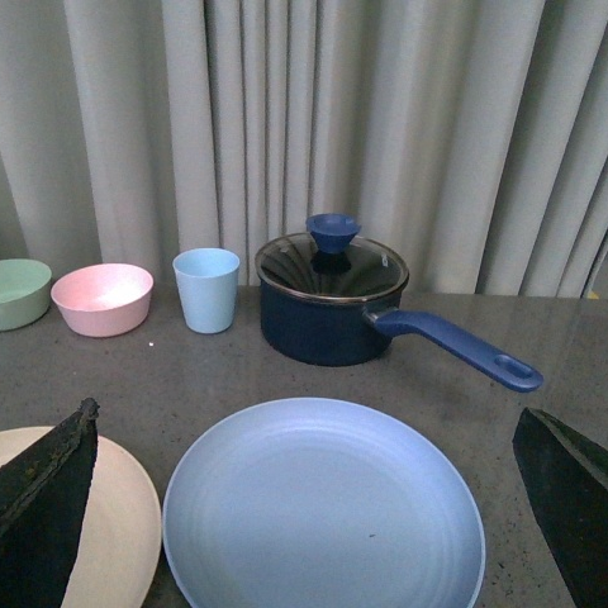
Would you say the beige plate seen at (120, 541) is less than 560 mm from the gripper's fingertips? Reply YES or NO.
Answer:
YES
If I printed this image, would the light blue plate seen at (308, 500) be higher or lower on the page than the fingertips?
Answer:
lower
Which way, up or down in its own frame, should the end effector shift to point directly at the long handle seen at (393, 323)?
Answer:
down
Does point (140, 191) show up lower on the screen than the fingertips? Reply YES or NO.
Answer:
NO
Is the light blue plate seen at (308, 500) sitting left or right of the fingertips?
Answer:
right
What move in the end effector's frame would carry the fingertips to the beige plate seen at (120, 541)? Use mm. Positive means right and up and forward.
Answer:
-103, -237, +140
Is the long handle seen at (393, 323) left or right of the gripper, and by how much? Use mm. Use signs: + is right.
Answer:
+116
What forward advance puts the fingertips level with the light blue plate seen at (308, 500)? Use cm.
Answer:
18.6
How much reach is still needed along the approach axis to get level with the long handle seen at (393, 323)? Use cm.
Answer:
32.8
